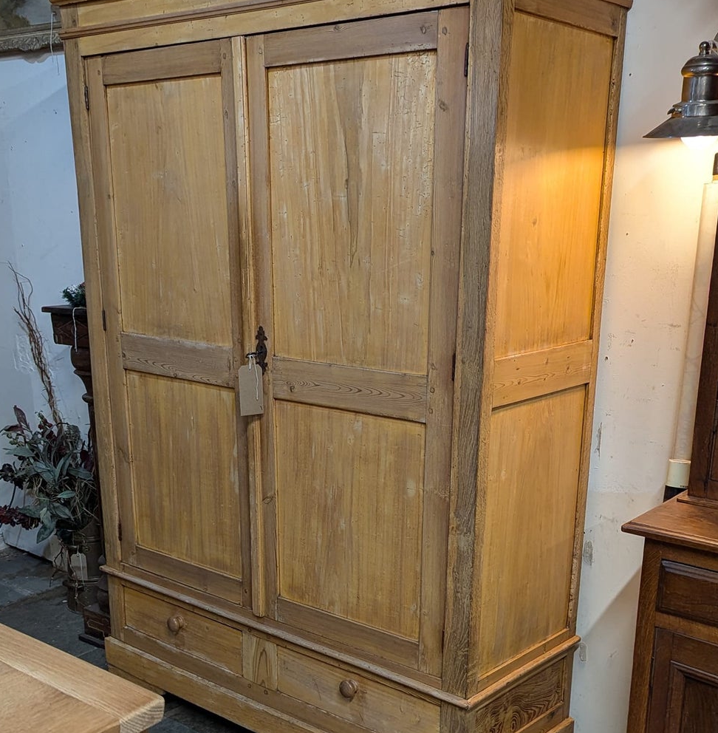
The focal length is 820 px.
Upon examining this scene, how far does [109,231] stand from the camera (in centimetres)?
230

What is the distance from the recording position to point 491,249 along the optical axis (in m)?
1.64

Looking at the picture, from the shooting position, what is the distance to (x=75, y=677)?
3.64 feet

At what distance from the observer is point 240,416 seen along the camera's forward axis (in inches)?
82.5

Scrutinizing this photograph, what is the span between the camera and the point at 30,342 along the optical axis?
3.45 metres

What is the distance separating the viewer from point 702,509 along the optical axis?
1647 millimetres

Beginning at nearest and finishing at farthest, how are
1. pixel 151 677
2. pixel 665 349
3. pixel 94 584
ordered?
pixel 665 349
pixel 151 677
pixel 94 584

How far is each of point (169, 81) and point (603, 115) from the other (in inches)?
42.1

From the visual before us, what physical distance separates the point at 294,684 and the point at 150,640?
0.59 m

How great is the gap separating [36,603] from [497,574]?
2.18 metres

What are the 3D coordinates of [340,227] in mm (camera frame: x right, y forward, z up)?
(-42, 1844, 313)

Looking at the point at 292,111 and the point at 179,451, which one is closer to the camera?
the point at 292,111

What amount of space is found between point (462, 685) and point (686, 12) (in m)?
1.58

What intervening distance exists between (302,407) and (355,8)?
898mm

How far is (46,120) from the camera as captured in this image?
10.3 feet

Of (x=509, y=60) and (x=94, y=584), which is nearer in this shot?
(x=509, y=60)

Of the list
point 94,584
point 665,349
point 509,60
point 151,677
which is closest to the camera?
point 509,60

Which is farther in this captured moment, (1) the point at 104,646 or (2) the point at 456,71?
(1) the point at 104,646

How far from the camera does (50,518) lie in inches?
117

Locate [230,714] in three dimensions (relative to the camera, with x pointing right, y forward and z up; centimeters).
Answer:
(-36, 230, -98)

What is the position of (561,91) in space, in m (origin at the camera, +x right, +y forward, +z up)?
(0.44, 1.77, 0.59)

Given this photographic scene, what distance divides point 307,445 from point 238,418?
0.75 ft

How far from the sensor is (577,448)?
2.05 meters
